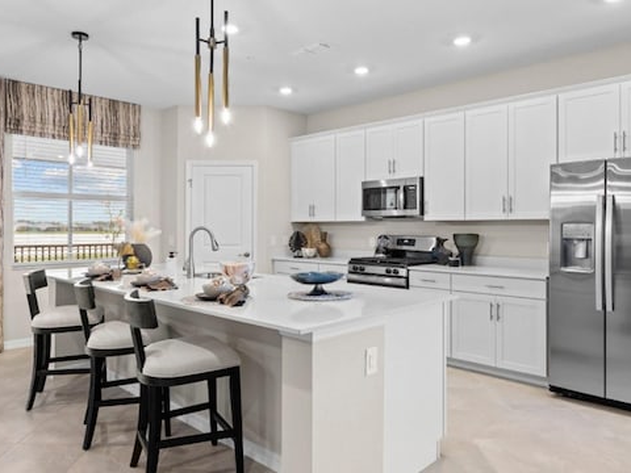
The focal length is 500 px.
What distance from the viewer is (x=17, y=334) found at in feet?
17.3

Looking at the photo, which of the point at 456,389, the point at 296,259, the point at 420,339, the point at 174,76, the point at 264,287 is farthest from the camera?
the point at 296,259

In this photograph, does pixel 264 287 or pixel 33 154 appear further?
pixel 33 154

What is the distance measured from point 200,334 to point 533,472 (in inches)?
78.4

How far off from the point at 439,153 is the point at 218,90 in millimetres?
2403

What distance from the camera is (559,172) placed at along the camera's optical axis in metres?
3.69

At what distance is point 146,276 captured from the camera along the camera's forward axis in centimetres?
307

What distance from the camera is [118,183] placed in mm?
6141

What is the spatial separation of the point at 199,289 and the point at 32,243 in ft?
11.4

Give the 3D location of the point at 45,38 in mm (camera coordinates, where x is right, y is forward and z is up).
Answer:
(-2149, 3982, 1575)

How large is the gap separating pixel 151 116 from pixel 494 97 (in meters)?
4.07

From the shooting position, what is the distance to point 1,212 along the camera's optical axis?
506cm

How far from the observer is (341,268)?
5.47 metres

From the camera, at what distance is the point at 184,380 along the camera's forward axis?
230 cm

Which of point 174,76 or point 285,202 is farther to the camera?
point 285,202

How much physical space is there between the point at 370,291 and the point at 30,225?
4.30 meters

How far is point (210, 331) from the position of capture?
2.95 meters

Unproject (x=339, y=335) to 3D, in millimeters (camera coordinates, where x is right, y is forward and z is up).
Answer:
(103, 2095, -417)

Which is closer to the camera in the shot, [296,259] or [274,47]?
[274,47]

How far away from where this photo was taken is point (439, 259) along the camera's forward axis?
5013 mm

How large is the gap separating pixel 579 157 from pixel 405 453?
279cm

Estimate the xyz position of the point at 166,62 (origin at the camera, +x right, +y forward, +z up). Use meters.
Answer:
(-1.36, 4.55, 1.59)

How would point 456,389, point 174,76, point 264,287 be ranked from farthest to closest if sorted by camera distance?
1. point 174,76
2. point 456,389
3. point 264,287
